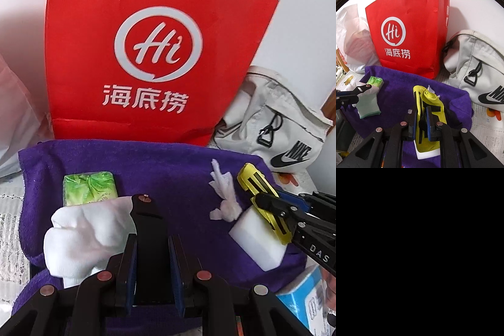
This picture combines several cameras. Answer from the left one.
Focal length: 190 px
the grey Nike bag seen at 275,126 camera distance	28 centimeters
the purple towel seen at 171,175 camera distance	25 centimeters
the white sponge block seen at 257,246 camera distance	20 centimeters
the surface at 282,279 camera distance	17 centimeters
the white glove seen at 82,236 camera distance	10 centimeters
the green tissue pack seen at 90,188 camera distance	18 centimeters
